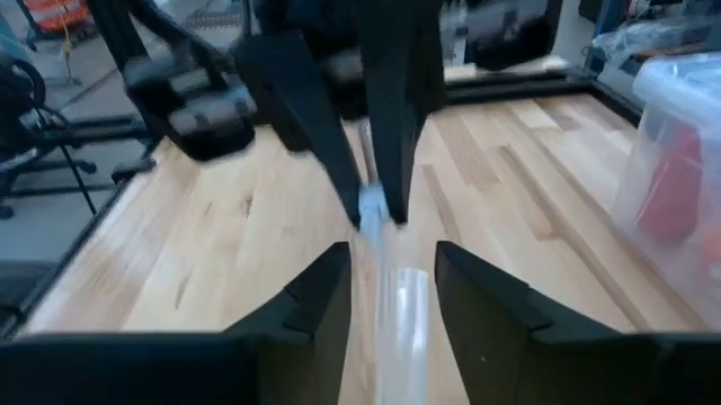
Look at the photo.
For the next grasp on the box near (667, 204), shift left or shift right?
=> I'd say right.
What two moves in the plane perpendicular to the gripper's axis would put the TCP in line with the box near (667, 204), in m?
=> It's 0.248 metres right and 0.054 metres down.
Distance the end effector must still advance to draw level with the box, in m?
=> About 0.189 metres along the axis.
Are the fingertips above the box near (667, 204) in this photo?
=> No.
